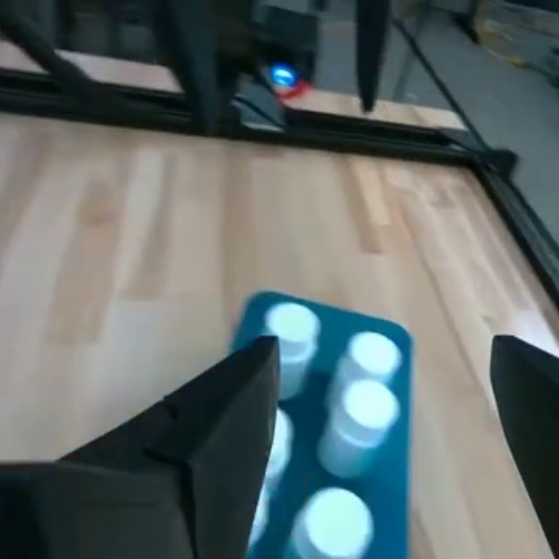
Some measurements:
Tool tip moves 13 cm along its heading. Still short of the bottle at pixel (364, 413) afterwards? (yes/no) yes
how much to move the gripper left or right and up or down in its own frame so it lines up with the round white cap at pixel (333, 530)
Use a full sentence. In the tool frame, pointing the fingers straight at the round white cap at pixel (333, 530) calls for a shift of 1.8 cm left and 15.7 cm down.
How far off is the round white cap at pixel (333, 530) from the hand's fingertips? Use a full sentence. Right now, the round white cap at pixel (333, 530) is 18.8 cm from the gripper tips.
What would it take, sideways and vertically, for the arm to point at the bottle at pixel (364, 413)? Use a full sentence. You point straight at the bottle at pixel (364, 413) after moving 0.1 cm left and 13.5 cm down.
